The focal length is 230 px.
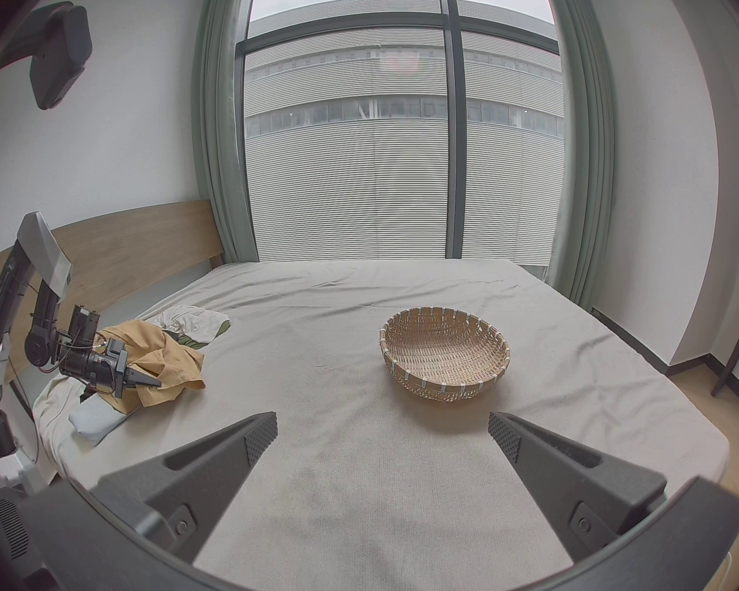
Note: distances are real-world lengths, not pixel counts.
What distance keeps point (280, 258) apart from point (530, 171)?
1777 mm

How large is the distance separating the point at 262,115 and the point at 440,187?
1.31 meters

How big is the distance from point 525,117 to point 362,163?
1081 mm

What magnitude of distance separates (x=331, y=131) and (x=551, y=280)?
1.74 meters

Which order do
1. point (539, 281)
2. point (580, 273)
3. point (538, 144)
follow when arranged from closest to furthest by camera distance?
1. point (539, 281)
2. point (538, 144)
3. point (580, 273)

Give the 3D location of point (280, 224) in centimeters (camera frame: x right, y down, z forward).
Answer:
(-61.9, -49.7, 150.6)

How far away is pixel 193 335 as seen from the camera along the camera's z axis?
0.63 m

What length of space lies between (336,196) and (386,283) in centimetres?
79.0

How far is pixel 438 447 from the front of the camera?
0.30 metres

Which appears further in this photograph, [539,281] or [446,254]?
[446,254]

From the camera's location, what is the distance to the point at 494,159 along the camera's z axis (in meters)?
1.14

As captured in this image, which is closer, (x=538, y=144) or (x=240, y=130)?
(x=538, y=144)

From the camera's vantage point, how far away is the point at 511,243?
1.31m

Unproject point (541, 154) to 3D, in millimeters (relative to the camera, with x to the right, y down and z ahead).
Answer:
(1063, -897, 1061)

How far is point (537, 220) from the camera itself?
4.013 ft

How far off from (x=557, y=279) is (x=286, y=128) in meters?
2.06

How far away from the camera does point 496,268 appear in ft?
3.84

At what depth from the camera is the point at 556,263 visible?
3.964 feet

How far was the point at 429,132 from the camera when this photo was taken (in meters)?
1.22

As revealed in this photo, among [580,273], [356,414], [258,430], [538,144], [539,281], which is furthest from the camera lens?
[580,273]

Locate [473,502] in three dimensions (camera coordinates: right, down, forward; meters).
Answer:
(0.134, 0.275, 0.216)

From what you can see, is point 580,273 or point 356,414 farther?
point 580,273

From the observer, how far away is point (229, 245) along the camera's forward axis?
1453mm
